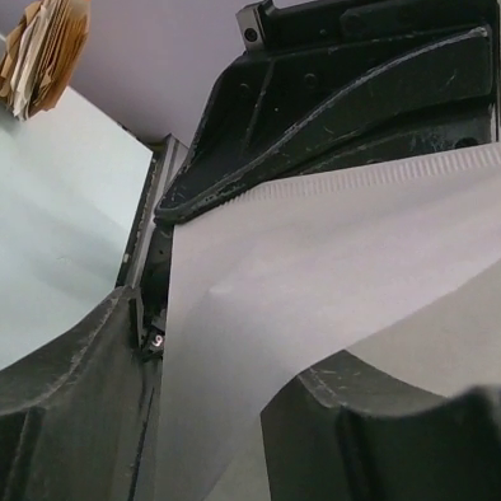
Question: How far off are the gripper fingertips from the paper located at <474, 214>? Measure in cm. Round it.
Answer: 8

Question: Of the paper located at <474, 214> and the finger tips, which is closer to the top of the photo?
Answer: the paper located at <474, 214>

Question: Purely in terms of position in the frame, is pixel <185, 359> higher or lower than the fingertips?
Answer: lower

